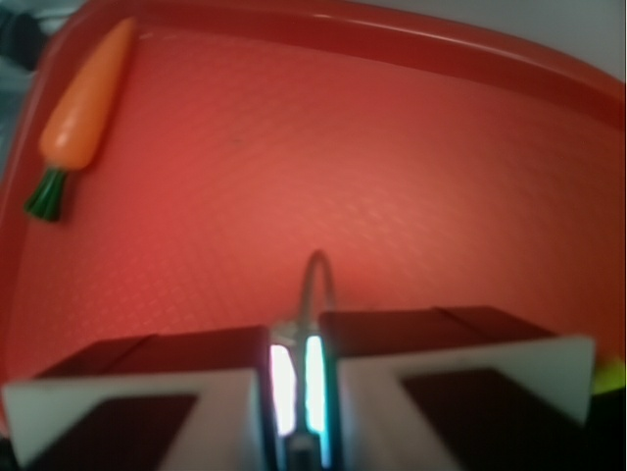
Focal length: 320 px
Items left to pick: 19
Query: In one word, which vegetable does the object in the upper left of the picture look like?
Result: Carrot
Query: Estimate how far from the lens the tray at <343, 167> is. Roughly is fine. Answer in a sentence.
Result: Relative to the camera, the tray at <343, 167> sits at a depth of 0.16 meters.
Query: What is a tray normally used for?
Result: Holding or carrying things
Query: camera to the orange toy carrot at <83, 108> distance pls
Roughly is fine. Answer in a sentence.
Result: From where the picture was taken, the orange toy carrot at <83, 108> is about 0.17 meters away.
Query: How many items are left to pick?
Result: 19 items
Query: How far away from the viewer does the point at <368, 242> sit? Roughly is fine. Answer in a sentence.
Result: As far as I can tell, the point at <368, 242> is 0.16 meters from the camera.
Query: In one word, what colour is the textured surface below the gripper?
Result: Red
